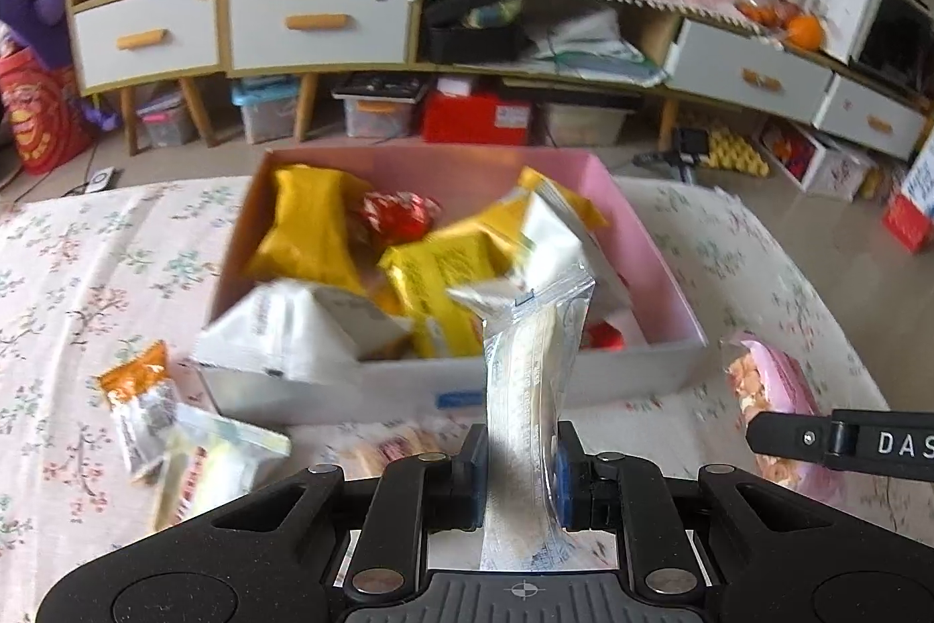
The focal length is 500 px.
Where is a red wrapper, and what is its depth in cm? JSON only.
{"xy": [397, 213], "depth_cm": 31.2}
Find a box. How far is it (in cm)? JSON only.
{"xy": [650, 247], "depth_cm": 31.3}
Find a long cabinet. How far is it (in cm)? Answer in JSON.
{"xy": [318, 19], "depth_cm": 78.0}
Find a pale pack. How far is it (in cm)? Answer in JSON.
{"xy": [216, 455], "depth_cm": 19.7}
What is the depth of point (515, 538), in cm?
12.6
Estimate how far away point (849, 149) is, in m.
1.229
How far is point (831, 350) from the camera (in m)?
0.344
